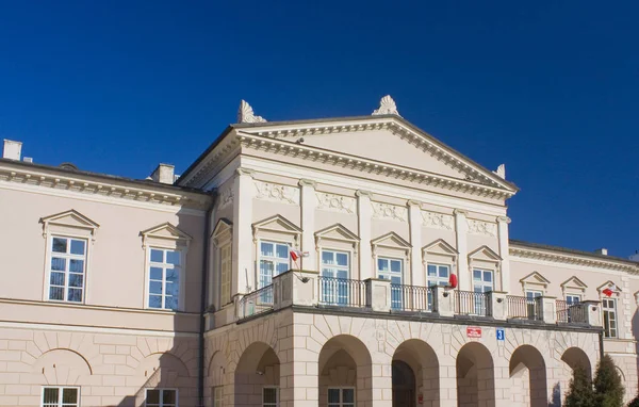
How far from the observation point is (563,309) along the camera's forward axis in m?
27.8

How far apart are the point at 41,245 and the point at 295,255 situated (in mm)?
7983

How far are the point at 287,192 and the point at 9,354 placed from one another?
32.7 feet

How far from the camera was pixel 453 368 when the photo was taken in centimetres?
2322

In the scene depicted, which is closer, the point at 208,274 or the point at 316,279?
the point at 316,279

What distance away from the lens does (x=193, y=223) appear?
2631cm

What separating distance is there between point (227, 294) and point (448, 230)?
9.34 meters

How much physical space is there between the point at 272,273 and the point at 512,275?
14186 millimetres

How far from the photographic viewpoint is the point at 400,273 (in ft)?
89.9

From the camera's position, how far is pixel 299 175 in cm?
2581

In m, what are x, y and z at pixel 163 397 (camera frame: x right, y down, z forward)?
(-5.06, 6.30, 24.33)

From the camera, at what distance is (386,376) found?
70.9 ft

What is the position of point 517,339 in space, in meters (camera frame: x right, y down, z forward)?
(6.51, 4.48, 24.75)

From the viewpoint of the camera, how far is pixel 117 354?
23781 mm

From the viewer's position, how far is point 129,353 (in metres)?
24.0

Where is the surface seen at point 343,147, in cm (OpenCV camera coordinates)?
(87, -203, 2720)

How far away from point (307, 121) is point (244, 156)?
2.85 m

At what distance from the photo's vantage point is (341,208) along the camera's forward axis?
26438 mm

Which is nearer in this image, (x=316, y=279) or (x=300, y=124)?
(x=316, y=279)

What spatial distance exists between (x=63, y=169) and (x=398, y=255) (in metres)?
12.0
